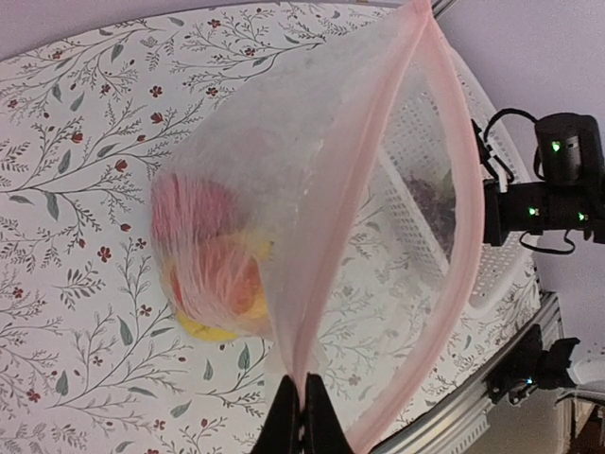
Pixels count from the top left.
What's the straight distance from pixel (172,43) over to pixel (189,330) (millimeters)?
380 millimeters.
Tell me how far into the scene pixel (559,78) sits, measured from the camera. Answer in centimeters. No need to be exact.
44 centimeters.
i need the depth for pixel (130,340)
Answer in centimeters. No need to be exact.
31 centimeters.
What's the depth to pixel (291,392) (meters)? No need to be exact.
0.08 meters.
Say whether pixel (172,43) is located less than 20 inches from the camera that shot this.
Yep.
